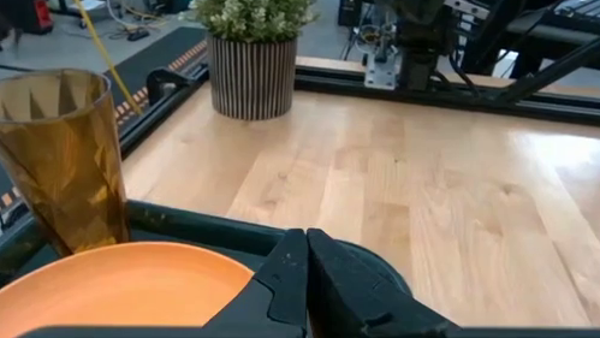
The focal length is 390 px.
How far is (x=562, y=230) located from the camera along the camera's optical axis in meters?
0.42

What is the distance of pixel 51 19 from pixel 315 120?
392.9 cm

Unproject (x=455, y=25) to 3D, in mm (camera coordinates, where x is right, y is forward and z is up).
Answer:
(181, 477, 168)

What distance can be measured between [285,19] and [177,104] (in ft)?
0.70

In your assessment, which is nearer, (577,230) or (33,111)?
(33,111)

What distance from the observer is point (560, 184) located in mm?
489

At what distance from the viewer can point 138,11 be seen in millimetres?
3955

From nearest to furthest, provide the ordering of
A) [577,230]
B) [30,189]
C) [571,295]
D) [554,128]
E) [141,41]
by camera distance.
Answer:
[30,189] → [571,295] → [577,230] → [554,128] → [141,41]

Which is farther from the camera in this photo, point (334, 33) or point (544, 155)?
point (334, 33)

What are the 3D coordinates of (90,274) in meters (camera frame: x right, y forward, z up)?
(-0.165, 0.289, -0.083)

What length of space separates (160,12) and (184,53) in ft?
4.24

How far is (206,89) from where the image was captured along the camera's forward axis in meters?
0.66

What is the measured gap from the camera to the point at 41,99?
281 millimetres

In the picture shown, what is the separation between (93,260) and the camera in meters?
0.29

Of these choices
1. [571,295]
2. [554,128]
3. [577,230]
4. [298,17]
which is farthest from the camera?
[554,128]

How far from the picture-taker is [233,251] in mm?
353

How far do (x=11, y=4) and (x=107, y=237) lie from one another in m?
4.03

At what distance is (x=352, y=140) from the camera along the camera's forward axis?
21.61 inches

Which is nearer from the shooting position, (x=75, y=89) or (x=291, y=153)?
(x=75, y=89)

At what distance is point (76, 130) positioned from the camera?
240 mm

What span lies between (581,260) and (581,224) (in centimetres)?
6.1

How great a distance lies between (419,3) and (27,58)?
3.43 m

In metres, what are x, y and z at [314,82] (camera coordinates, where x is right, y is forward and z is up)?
(0.022, 0.673, 0.147)
